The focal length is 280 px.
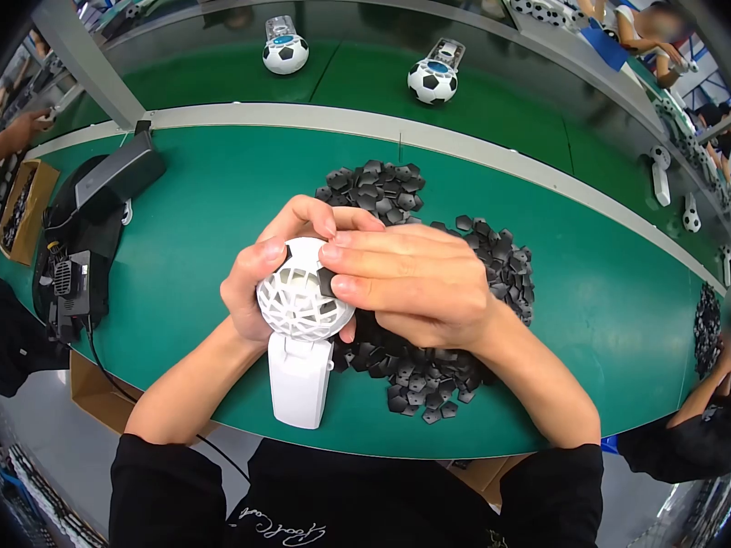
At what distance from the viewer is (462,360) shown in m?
0.248

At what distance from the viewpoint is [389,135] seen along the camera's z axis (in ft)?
1.001

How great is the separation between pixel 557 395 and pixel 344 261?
0.219 meters

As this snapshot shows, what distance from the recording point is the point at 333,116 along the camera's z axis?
31.0 centimetres

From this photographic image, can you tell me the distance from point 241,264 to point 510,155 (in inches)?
14.13

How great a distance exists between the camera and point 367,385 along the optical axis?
260mm

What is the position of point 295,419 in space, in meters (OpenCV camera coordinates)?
(-0.063, 0.128, 0.220)

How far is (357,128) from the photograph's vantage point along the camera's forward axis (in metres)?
0.301

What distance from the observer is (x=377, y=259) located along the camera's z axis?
14.8cm

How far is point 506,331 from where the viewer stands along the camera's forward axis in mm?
196

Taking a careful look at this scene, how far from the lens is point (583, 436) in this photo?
0.185m

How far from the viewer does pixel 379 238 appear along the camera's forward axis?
16.2cm

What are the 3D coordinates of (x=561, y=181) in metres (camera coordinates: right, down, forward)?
(0.285, -0.138, 0.321)

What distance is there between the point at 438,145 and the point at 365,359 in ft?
0.850

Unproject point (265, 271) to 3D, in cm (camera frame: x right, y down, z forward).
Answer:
(-5.3, -0.1, 14.2)

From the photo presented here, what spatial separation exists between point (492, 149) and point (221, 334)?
0.373 meters

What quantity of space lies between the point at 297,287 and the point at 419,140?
0.840ft

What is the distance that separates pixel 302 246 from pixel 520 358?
18.2cm
